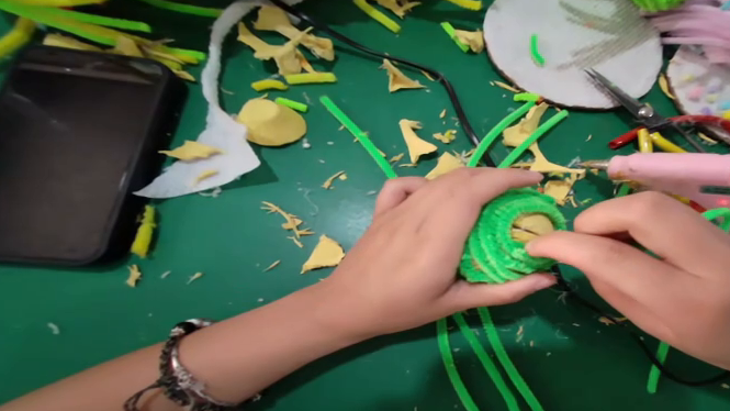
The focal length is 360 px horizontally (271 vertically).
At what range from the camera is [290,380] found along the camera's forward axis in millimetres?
211

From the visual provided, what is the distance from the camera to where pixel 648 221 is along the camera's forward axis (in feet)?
0.29

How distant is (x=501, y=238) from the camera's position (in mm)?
135

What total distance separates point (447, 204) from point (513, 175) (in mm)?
32

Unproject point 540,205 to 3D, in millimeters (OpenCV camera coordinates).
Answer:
(75, -2, 146)

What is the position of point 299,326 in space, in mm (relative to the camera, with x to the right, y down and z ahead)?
(-29, 72, 170)

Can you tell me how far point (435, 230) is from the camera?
0.463ft

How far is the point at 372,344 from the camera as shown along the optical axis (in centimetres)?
20.7

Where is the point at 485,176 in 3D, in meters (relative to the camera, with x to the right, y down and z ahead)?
(0.047, -0.016, 0.140)

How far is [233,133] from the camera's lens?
27.1 cm

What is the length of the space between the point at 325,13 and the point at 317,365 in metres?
0.32

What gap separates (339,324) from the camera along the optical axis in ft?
0.53

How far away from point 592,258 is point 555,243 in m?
0.02

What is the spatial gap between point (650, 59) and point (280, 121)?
0.28 m

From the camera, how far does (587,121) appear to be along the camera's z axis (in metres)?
0.25

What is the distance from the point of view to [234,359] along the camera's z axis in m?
0.17

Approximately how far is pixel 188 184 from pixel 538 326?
242 millimetres

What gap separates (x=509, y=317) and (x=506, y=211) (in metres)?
0.11
